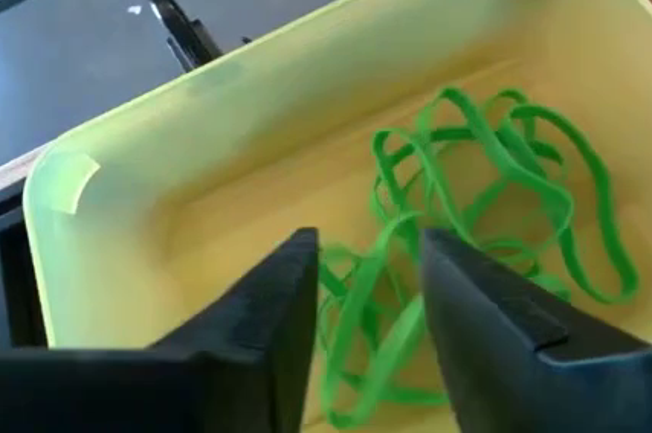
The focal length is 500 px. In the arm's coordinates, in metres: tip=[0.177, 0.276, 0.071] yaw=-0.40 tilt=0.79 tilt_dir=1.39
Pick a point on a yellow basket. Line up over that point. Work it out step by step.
Yellow basket: pixel (226, 162)
Going straight down, the gripper lands at: (404, 300)
Gap right in the picture ≈ -0.065 m
Gap up in the picture ≈ 0.054 m
Picture right, in the arm's axes = (cos(yaw), sin(yaw)) = (cos(-0.40), sin(-0.40)) = (0.921, -0.389)
Picture up, in the arm's axes = (-sin(yaw), cos(yaw)) = (0.389, 0.921)
Move = gap right × picture right + gap up × picture up = -0.065 × (0.921, -0.389) + 0.054 × (0.389, 0.921) = (-0.039, 0.075) m
New position = tip + move = (0.177, 0.276) + (-0.039, 0.075) = (0.138, 0.351) m
Distance to move = √((-0.039)² + 0.075²) = 0.085 m
Lined up before the move (within 0.02 m)? 0.085 ≥ 0.02, so no
